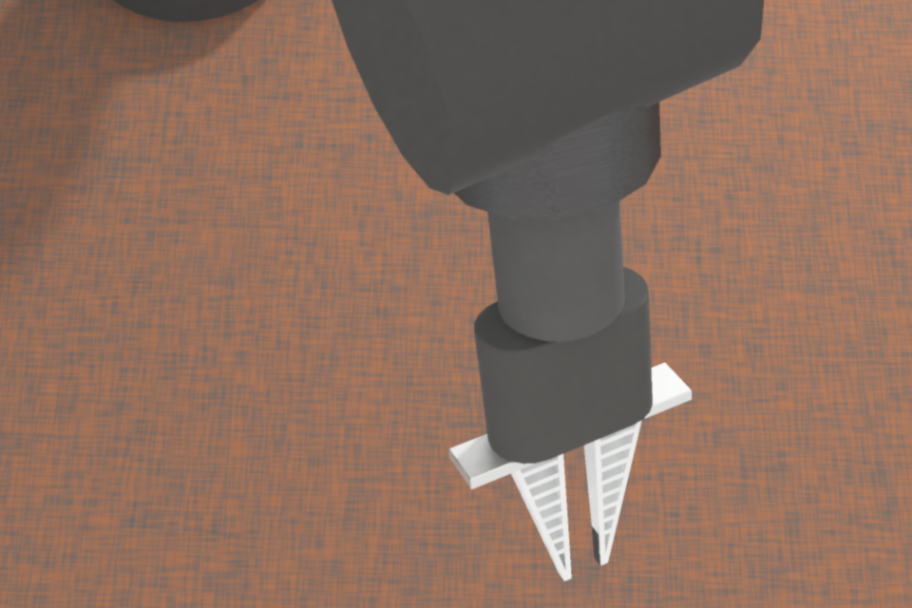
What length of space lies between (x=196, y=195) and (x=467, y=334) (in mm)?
180

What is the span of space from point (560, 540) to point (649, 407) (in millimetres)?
81

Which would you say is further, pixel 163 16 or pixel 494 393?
pixel 163 16

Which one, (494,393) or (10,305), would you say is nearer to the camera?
(494,393)

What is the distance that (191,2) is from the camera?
3.086 ft

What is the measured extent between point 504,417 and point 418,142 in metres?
0.141

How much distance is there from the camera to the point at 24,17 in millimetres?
962

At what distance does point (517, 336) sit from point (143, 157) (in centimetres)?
38.2

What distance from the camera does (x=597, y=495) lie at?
0.694m

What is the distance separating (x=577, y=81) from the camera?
0.506 metres

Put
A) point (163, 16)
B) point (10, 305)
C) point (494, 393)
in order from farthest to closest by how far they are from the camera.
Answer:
point (163, 16) > point (10, 305) > point (494, 393)

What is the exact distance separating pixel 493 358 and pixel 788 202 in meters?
0.360

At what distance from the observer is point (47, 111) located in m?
0.935

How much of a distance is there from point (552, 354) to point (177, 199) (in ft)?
1.199

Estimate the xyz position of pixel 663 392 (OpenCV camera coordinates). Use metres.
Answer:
(0.089, 0.038, 0.673)

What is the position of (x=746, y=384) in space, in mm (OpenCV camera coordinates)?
(161, 44, 869)

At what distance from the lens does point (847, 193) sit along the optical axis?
0.921 metres

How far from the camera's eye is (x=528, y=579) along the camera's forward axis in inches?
32.32

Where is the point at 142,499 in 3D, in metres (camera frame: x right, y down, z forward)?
(-0.167, 0.104, 0.836)

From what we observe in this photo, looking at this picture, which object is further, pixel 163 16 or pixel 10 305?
pixel 163 16

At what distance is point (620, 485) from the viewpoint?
69.8 centimetres

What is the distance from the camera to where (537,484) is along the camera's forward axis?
67.2cm

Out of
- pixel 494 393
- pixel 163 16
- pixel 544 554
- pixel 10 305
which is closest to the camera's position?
pixel 494 393
